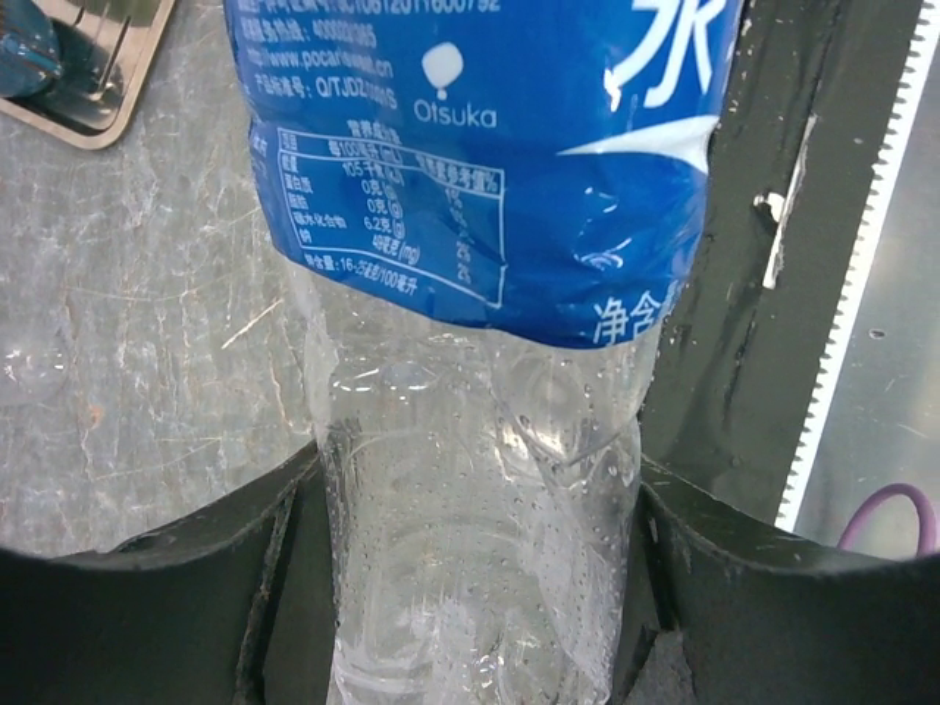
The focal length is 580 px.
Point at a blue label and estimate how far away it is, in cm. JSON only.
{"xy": [481, 162], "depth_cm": 6.3}
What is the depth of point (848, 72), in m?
0.40
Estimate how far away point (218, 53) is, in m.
0.47
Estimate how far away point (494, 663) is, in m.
0.11
